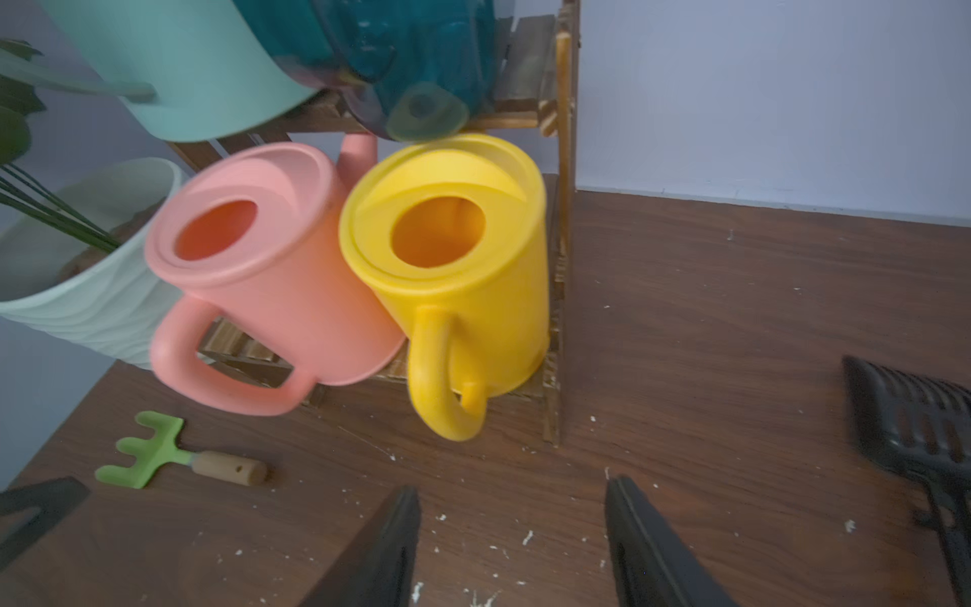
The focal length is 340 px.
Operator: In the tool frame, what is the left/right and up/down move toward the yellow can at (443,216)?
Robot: left: 3.0 cm, up: 5.1 cm
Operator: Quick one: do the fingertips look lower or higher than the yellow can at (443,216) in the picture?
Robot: lower
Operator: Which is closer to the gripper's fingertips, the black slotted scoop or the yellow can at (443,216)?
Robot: the yellow can
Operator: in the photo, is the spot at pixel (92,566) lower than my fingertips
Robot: yes
